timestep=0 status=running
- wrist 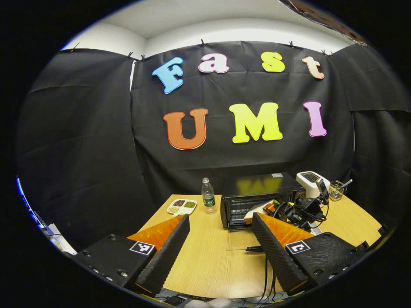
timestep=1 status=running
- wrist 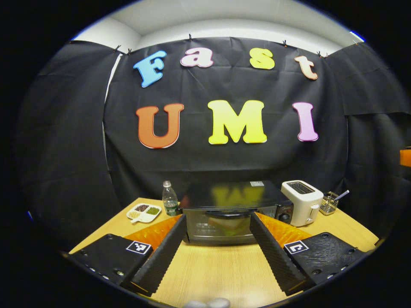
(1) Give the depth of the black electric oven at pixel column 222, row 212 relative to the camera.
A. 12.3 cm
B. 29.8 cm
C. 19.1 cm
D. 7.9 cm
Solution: B. 29.8 cm
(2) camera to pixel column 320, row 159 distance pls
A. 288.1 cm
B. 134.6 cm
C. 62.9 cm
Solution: C. 62.9 cm
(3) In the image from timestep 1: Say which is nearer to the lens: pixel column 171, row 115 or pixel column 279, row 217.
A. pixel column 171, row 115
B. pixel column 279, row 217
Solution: B. pixel column 279, row 217
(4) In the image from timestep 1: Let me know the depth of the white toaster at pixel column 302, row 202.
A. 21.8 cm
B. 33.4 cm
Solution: B. 33.4 cm
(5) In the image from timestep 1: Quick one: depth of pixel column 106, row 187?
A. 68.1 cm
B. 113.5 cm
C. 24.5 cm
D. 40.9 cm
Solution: A. 68.1 cm
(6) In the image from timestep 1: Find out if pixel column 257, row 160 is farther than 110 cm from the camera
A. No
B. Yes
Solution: A. No
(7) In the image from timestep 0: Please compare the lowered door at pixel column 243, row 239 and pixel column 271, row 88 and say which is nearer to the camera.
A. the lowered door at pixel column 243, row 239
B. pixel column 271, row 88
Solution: A. the lowered door at pixel column 243, row 239
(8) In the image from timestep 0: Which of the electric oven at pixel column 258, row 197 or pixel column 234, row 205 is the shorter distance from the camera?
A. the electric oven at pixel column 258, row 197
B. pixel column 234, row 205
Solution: A. the electric oven at pixel column 258, row 197
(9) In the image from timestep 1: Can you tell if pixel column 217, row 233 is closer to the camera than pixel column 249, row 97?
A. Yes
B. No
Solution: A. Yes
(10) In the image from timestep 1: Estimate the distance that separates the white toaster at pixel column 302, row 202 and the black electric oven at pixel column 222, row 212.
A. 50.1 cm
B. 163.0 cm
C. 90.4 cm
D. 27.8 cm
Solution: D. 27.8 cm
